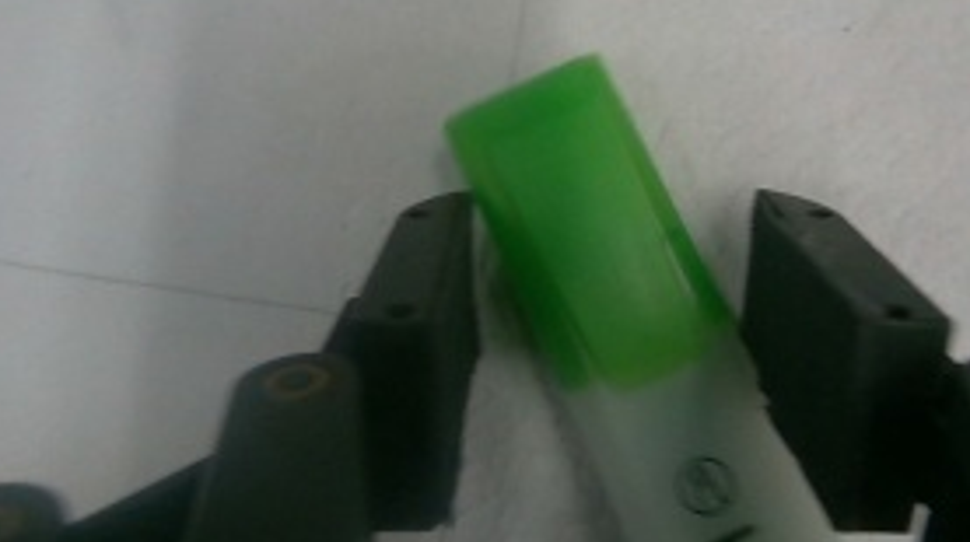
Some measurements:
the green cap grasp width - 0.8 inches
approx. length of the green cap - 1.5 inches
